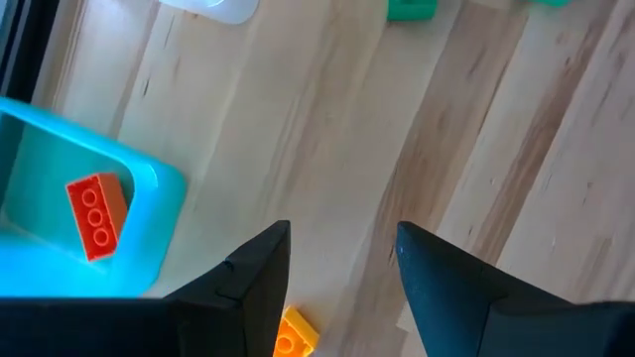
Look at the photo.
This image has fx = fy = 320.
If the picture were mirrored horizontally, on which side of the orange-yellow block at (x=296, y=341) would the red block at (x=95, y=194) show up, left or right?
Right

To get the red block at (x=95, y=194) closer to the gripper, should someone slide it left or right in the camera image?
Right

With a gradient filter shading the lower part of the frame, which of the red block at (x=95, y=194) or the orange-yellow block at (x=296, y=341) receives heavier shading?
The orange-yellow block

Tearing strips off a print of this image starting at its bottom, which of the red block at (x=95, y=194) or the orange-yellow block at (x=296, y=341) is torn away first?
The orange-yellow block

